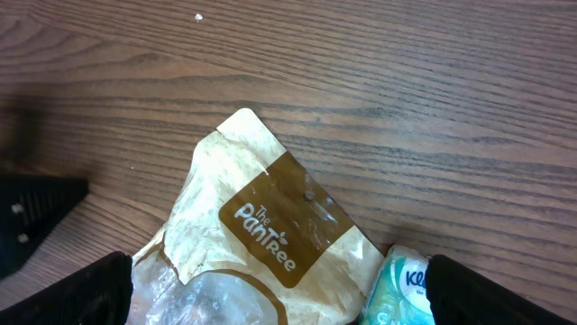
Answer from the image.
1. How much distance separates the camera from the surface at (448, 139)? (Unit: centimeters)
~18.7 cm.
2. Tell me which of the surface at (388, 204) and the surface at (85, 103) sits nearer to the lens.
The surface at (388, 204).
3. What's the camera depth reading for the surface at (37, 81)? (Unit: centimeters)
~25.9 cm.
4. How much distance lies between the surface at (563, 89) and the surface at (388, 204), point to point? (Unit: centimeters)
~12.3 cm.
5. Estimate how far from the lens the surface at (188, 230) is. (Unit: centimeters)
~18.9 cm.
6. what depth is the surface at (563, 89) at
(Unit: centimeters)
~17.3 cm.
7. Range to the surface at (253, 162)? (Unit: centimeters)
~19.9 cm.
